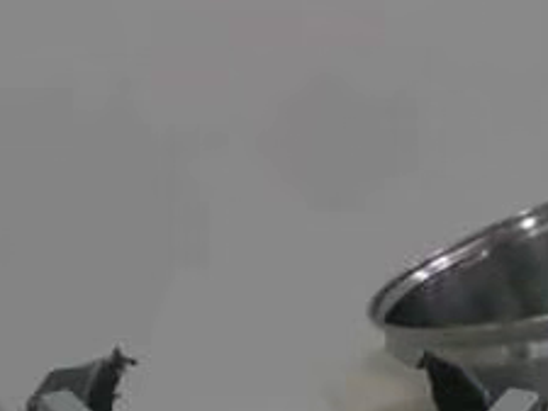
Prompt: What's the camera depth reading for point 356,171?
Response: roughly 72.2cm

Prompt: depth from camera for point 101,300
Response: roughly 66.9cm

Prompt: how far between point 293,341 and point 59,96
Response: roughly 29.0cm

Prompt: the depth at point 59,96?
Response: roughly 65.9cm

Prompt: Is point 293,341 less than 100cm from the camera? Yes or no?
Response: yes

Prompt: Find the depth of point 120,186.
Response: roughly 67.1cm

